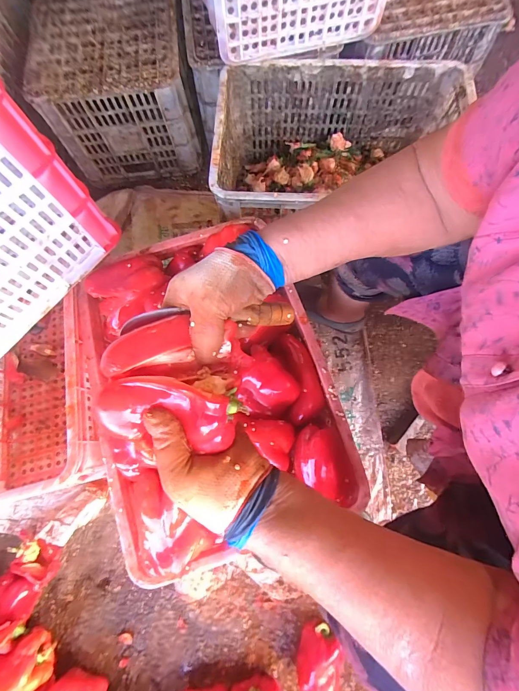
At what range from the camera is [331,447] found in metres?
0.47

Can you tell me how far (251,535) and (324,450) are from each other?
0.21m

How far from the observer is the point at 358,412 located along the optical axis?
76.9cm

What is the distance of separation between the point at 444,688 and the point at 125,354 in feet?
1.03

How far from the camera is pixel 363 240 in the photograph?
12.34 inches

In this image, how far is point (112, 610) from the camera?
2.337ft

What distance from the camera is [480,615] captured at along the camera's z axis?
0.761ft

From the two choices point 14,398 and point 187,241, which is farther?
point 14,398

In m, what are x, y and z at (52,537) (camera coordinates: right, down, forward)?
(-0.409, 0.376, 0.676)

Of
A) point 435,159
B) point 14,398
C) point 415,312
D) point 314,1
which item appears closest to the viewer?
point 435,159

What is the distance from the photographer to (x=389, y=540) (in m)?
0.27

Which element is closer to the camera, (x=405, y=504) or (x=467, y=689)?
(x=467, y=689)

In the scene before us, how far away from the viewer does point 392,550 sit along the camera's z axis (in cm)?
26.0

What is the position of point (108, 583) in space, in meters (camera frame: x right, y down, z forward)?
(-0.318, 0.495, 0.726)

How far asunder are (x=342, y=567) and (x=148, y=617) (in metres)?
0.66

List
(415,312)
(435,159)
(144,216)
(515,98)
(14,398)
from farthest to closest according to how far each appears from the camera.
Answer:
(144,216), (14,398), (415,312), (435,159), (515,98)

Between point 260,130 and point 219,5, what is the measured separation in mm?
294

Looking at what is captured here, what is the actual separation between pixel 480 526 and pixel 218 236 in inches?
20.59

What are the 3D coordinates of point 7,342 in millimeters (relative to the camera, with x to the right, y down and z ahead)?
(-390, -7, 504)

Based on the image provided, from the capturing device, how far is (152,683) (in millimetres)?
682

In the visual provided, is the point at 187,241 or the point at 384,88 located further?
the point at 384,88

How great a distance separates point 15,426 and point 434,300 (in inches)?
34.87

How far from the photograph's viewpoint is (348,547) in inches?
10.22
